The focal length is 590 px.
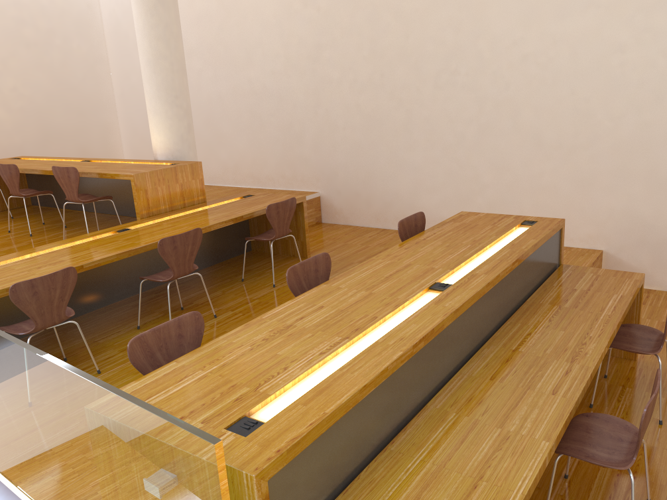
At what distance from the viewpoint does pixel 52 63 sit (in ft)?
26.0

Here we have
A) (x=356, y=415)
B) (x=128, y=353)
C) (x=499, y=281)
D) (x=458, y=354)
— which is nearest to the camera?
(x=356, y=415)

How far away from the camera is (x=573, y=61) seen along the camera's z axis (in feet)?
16.6

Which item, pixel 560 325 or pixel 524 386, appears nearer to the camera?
pixel 524 386

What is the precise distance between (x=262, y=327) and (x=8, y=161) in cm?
547

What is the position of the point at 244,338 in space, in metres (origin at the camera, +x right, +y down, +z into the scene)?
(-0.37, 0.37, 2.45)

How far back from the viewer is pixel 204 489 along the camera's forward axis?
5.00 feet

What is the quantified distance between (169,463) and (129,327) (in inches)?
111

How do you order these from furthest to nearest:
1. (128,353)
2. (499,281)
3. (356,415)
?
(499,281)
(128,353)
(356,415)

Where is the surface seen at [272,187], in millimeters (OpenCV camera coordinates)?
(-764, -789, 7407)

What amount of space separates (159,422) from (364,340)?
3.34ft

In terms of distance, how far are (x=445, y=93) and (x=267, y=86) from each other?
2307 millimetres

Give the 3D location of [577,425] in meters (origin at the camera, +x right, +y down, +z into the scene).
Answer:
(1.10, 0.79, 2.63)

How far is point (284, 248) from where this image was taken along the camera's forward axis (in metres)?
5.80

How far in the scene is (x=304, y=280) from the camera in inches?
125

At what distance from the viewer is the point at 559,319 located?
3189mm

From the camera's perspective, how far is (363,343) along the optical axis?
238cm

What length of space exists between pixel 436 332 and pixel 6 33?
7.37m

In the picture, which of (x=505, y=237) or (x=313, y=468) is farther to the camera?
(x=505, y=237)

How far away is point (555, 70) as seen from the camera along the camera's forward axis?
16.9ft

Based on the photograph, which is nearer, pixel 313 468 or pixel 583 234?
pixel 313 468

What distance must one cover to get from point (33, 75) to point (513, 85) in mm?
6103

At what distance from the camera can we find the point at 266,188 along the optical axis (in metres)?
7.47
